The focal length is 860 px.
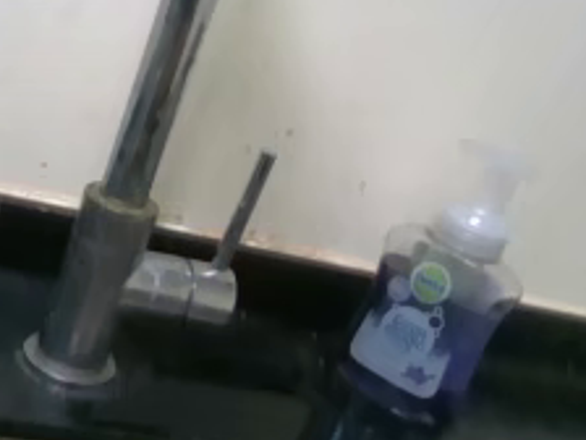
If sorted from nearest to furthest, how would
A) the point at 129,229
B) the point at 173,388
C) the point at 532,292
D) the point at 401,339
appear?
the point at 129,229 → the point at 173,388 → the point at 401,339 → the point at 532,292

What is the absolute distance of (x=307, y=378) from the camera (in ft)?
1.634

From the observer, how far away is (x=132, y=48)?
46.7 cm

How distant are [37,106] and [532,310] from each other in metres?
0.361

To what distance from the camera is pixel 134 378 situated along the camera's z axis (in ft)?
1.396

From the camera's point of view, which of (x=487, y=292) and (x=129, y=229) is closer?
(x=129, y=229)

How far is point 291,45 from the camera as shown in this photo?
1.637 feet

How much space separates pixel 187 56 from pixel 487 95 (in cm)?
23.9

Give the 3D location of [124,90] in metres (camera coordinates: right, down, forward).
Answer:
(-0.094, -0.072, 0.474)

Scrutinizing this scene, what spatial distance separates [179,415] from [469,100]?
0.879ft

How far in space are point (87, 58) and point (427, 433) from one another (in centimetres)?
28.0

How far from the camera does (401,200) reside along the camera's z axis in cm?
56.5

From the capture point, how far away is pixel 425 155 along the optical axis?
21.95 inches

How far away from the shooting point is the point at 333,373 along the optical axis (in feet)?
1.695

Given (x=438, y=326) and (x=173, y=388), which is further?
(x=438, y=326)

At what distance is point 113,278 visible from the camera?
0.393 metres

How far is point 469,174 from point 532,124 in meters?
0.047

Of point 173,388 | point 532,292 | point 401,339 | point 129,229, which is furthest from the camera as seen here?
point 532,292

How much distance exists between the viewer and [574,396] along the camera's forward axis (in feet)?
2.053

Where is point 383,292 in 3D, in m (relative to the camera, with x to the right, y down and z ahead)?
(0.049, 0.042, 0.512)

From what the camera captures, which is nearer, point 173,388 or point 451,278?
point 173,388

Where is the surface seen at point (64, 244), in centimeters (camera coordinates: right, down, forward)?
(-13.1, 1.4, 47.9)
